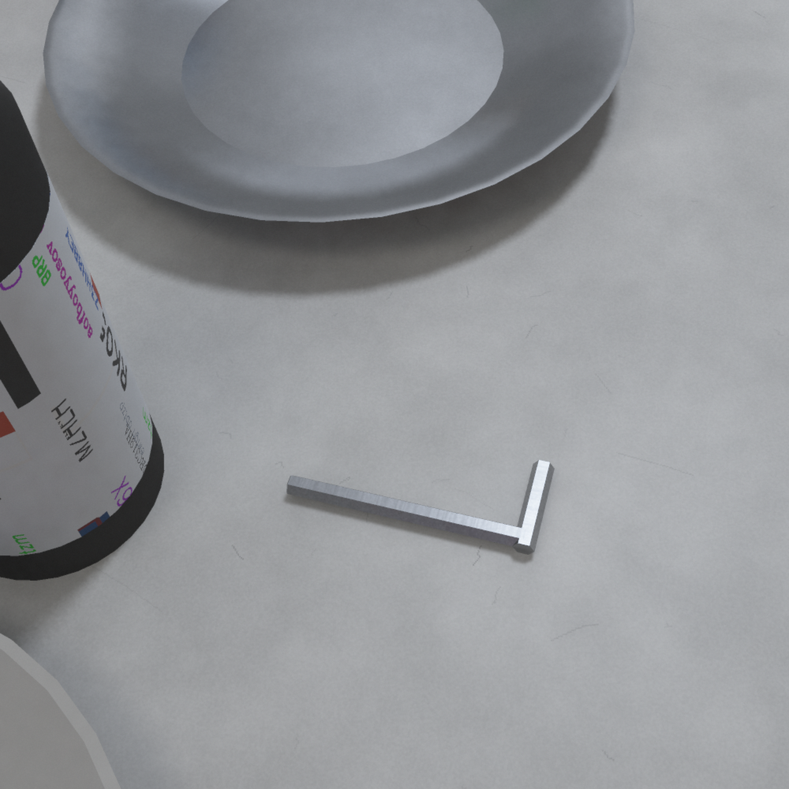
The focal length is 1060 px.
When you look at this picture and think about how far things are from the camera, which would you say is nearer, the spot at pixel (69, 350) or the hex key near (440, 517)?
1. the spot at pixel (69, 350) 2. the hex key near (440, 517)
1. the spot at pixel (69, 350)

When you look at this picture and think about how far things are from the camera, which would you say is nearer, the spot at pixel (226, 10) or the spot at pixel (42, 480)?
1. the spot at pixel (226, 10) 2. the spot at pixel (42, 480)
2. the spot at pixel (42, 480)

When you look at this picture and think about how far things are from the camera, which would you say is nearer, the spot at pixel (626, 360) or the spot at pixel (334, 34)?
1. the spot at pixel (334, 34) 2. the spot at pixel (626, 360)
2. the spot at pixel (626, 360)

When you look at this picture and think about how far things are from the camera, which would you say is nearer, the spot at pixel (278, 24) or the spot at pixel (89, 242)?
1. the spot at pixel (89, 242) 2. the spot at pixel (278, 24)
1. the spot at pixel (89, 242)

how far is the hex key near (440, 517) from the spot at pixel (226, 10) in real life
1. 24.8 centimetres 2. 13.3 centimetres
1. 24.8 centimetres

